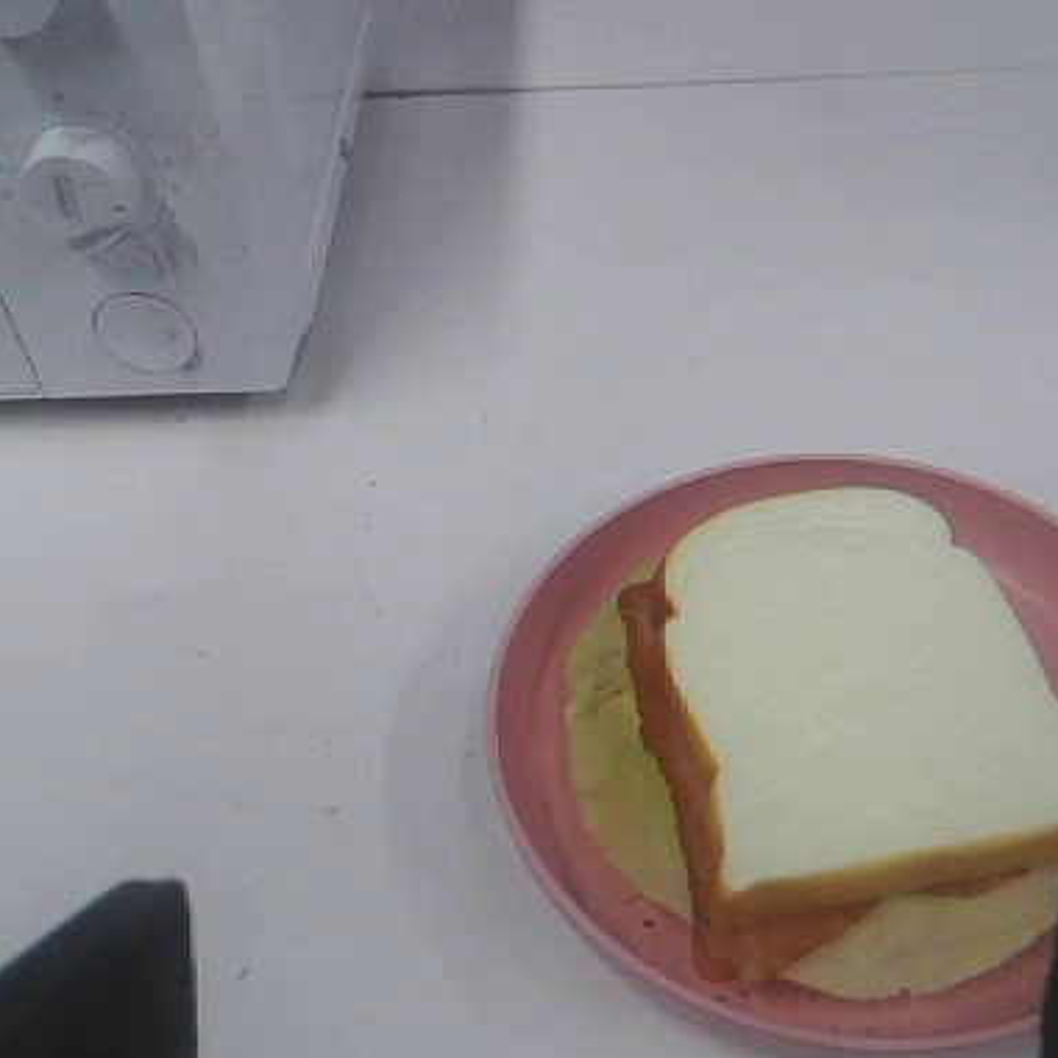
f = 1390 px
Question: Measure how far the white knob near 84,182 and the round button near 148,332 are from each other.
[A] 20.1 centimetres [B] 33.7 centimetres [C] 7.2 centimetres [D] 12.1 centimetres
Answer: C

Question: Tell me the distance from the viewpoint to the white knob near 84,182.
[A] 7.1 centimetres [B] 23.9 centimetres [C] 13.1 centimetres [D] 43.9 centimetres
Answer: D

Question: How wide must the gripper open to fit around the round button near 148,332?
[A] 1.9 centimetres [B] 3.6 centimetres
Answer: B

